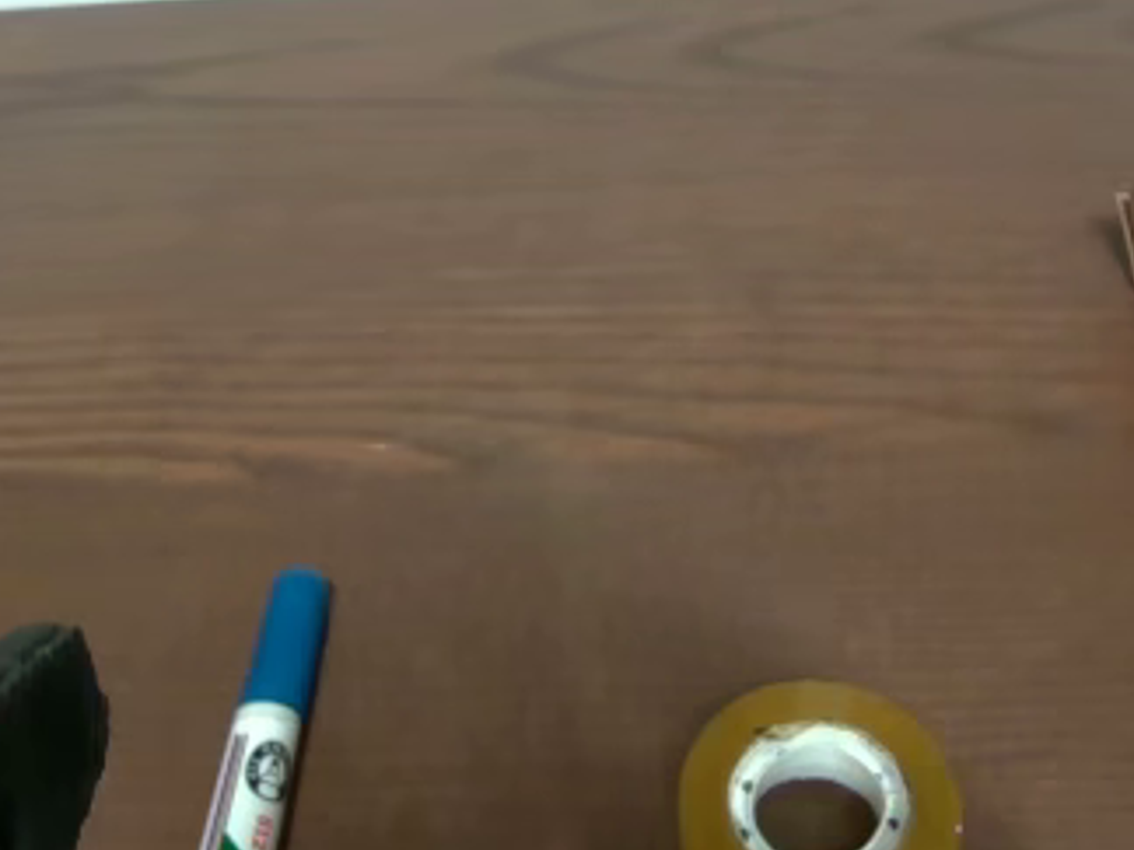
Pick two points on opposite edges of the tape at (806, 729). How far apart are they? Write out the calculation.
Actual span ≈ 5.6 cm
Edge pixels: (680, 801), (960, 801)
Span in the image = 960 − 680 = 280 px
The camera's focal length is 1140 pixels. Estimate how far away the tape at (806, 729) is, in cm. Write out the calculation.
Depth = focal length × actual span / span in the image = 1140 × 5.6 / 280 = 22.8 cm
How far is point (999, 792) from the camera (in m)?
0.245
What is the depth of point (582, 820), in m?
0.246
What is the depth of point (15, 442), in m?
0.350
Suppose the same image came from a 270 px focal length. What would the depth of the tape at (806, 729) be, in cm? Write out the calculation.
Depth = focal length × actual span / span in the image = 270 × 5.6 / 280 = 5.4 cm
